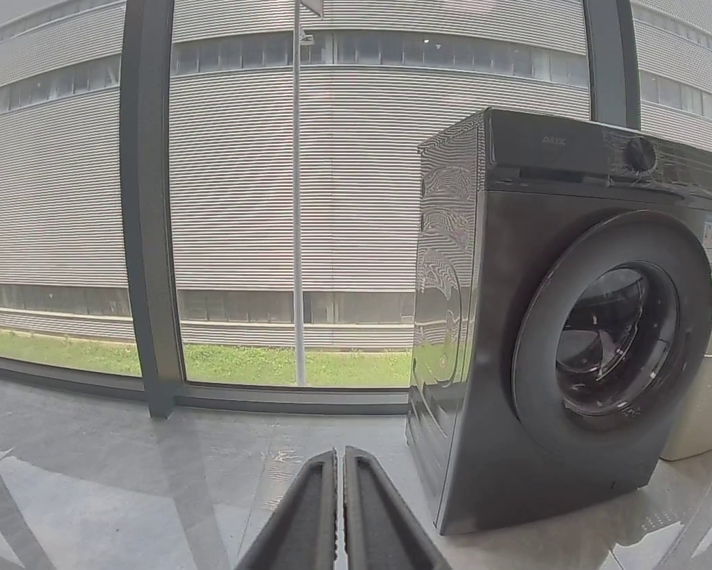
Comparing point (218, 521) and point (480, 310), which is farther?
point (218, 521)

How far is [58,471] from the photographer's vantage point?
2.428ft

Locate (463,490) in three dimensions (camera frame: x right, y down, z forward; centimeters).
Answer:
(21.5, 40.8, 64.8)

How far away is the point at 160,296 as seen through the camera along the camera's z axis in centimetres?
103.8

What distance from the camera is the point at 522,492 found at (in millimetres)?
667

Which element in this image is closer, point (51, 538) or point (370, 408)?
point (51, 538)

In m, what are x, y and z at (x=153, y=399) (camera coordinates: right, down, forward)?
(-0.660, 0.389, 1.050)

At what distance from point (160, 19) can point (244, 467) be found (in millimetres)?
1363

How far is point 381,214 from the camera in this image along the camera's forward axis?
108.9 centimetres

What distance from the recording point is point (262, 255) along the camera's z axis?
1109 mm

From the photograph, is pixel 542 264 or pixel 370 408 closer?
pixel 542 264

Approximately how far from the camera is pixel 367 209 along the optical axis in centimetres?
108.5

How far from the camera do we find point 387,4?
928mm

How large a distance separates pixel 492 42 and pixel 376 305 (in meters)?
0.943

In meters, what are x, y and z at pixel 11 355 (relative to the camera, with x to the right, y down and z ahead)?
(-1.502, 0.338, 1.152)

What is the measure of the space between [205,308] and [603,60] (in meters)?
1.583

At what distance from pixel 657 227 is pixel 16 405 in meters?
1.955

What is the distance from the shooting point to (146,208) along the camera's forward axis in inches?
36.63

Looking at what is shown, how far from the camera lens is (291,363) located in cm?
119.7

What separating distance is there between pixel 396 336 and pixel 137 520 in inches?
35.72

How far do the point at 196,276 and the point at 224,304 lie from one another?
135mm
